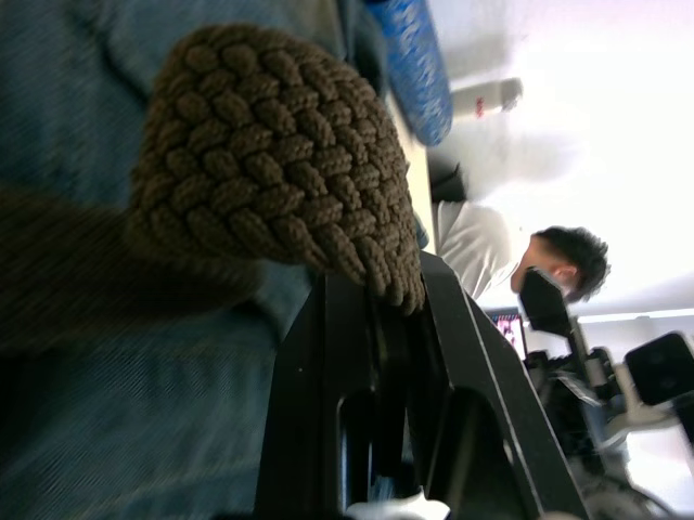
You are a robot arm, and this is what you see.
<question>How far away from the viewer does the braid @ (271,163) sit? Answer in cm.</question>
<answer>5.8</answer>
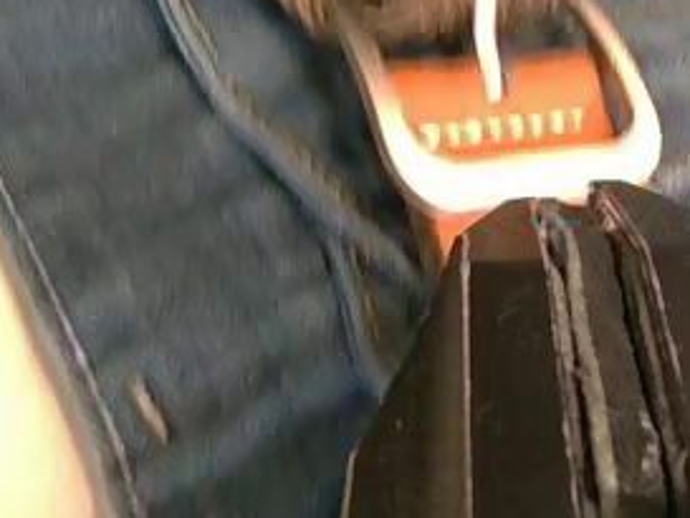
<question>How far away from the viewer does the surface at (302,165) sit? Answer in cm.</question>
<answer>12.5</answer>
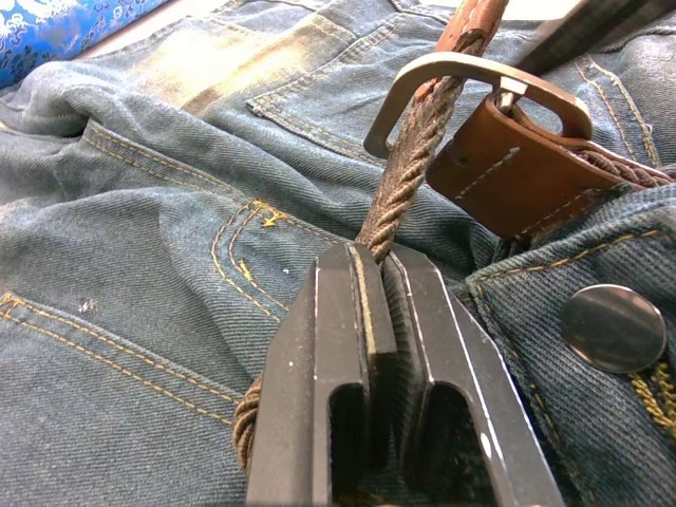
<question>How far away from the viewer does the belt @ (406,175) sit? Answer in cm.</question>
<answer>8.9</answer>
